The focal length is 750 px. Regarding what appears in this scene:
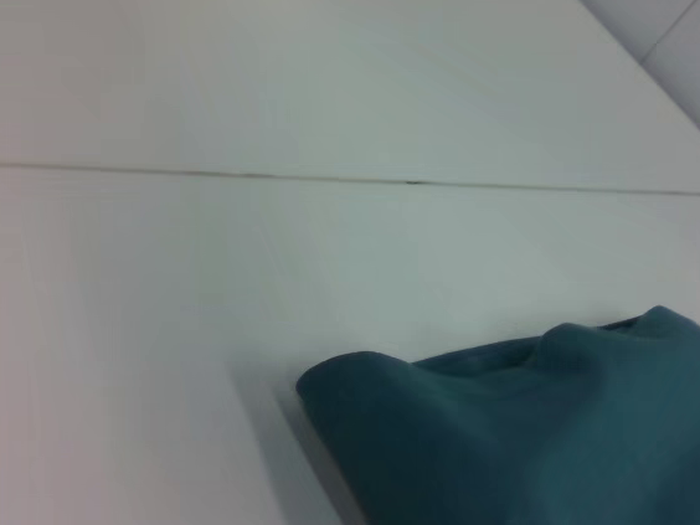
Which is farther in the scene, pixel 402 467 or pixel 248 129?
pixel 248 129

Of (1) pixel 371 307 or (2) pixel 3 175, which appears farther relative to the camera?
(1) pixel 371 307

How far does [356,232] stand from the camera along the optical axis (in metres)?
0.38

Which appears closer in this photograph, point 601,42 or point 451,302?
point 451,302

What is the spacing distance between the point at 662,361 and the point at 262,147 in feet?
0.70

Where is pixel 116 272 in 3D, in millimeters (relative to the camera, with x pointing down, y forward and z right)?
(4, 285, -89)

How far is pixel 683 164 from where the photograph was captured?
68.9cm

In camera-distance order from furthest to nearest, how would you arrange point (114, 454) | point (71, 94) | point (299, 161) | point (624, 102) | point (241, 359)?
point (624, 102) > point (299, 161) > point (71, 94) > point (241, 359) > point (114, 454)

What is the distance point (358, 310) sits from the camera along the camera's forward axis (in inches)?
13.32

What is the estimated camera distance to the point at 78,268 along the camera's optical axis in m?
0.28

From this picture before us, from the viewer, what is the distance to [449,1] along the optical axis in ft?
2.21

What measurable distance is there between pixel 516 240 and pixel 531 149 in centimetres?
12.3

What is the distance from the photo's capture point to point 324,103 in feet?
1.47

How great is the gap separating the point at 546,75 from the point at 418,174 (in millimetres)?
281

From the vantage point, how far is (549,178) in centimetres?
53.1

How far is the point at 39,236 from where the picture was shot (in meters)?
0.28

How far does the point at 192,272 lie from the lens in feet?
1.00

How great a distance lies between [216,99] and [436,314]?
0.16 meters

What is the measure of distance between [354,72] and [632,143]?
29.2 centimetres

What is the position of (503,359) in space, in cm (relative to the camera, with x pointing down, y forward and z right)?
(4.5, 35.0, 7.0)

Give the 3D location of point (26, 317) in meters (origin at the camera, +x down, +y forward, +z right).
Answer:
(0.018, 0.254, -0.109)

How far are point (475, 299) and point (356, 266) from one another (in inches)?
2.76

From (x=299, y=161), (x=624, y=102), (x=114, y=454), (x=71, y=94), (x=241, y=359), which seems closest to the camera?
(x=114, y=454)
